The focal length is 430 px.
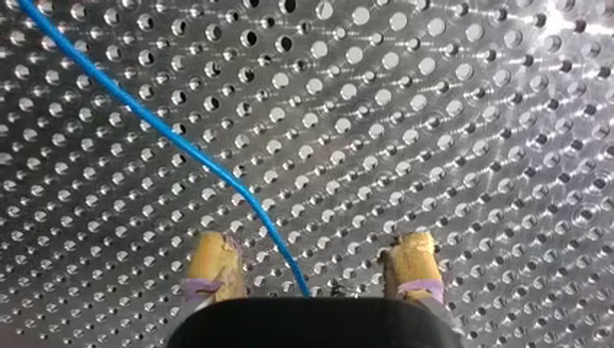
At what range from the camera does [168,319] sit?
1.074 ft

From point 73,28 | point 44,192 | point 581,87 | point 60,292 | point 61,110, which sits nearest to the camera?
point 581,87

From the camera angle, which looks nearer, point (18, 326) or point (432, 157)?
point (432, 157)

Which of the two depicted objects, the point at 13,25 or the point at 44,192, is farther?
the point at 44,192

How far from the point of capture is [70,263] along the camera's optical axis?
0.318 meters

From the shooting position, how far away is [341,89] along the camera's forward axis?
24.7 centimetres

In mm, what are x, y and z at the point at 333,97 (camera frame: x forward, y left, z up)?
(249, -14, 50)

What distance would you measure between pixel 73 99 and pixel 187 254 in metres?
0.123

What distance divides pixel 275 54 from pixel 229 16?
3.2 cm

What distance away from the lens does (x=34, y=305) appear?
338mm

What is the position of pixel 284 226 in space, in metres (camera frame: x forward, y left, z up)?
(0.285, 0.016, -0.027)

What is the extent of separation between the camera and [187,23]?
24.5cm

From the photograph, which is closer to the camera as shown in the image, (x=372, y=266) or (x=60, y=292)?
(x=372, y=266)

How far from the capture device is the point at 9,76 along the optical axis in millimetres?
269

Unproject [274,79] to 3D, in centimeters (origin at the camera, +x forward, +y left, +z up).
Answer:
(25.0, 2.0, 6.1)

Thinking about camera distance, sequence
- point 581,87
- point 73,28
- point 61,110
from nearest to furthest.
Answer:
point 581,87 → point 73,28 → point 61,110

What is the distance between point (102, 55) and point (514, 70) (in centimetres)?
23.2

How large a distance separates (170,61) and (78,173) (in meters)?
0.102

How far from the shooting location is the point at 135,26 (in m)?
0.249

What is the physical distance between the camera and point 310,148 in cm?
26.5

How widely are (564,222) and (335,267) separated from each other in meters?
0.142

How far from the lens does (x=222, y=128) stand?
264 mm

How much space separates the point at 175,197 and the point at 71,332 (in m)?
0.157
